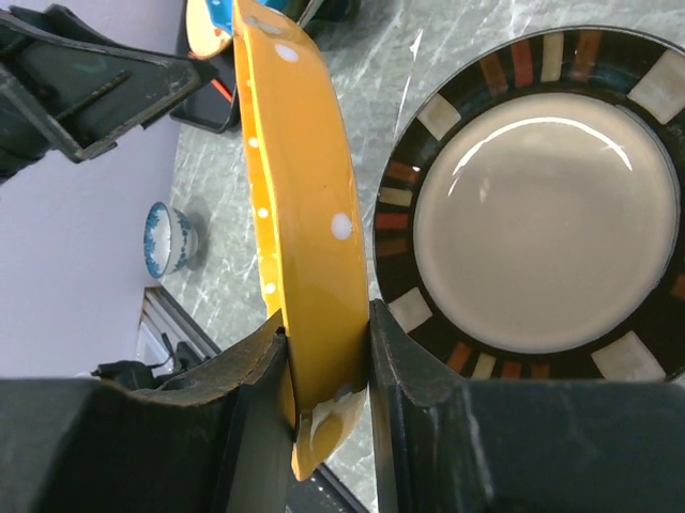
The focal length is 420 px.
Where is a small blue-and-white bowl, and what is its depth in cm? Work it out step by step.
Position in the image: (171, 237)
Edges: (171, 207), (171, 273)
Size in pixels = 273 - 207 = 66 px
Real size: about 9.8 cm
Distance = focal length * real size / size in pixels = 420 * 9.8 / 66 = 62.4 cm
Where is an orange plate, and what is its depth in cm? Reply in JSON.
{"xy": [304, 236], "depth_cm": 10.4}
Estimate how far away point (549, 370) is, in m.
0.235
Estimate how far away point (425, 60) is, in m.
0.360
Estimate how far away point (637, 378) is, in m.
0.200
